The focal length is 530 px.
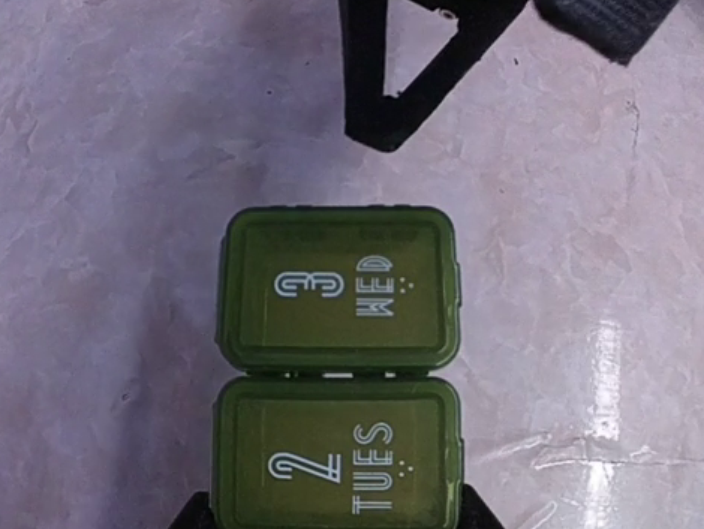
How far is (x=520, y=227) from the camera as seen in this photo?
0.225 m

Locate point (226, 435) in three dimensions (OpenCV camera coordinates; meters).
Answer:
(-0.020, 0.028, 0.081)

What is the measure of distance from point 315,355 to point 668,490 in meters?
0.172

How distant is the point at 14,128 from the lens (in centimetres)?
27.2

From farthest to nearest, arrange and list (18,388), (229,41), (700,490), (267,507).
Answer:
(229,41) → (18,388) → (700,490) → (267,507)

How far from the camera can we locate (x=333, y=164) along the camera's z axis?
24.4 cm

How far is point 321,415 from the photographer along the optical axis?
81 mm

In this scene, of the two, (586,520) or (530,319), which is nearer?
(586,520)

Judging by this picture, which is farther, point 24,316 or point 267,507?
point 24,316

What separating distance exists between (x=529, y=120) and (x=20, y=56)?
34.1 centimetres

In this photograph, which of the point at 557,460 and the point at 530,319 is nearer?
the point at 557,460

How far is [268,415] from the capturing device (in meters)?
0.082

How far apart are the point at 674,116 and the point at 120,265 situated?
0.989ft

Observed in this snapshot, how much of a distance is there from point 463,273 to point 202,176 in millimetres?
130

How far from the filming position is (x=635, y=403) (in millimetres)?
186

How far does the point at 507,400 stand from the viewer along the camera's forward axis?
19.0cm

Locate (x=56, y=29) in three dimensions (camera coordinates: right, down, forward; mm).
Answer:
(-214, -171, 317)

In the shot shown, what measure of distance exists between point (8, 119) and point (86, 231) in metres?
0.124

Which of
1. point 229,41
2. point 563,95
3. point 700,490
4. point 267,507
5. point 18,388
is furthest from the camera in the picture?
point 229,41

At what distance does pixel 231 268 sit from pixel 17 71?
0.326 metres

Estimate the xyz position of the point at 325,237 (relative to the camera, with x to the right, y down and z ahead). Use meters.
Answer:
(-0.004, -0.005, 0.091)

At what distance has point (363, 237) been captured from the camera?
9.0cm

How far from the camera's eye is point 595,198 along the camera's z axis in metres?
0.230
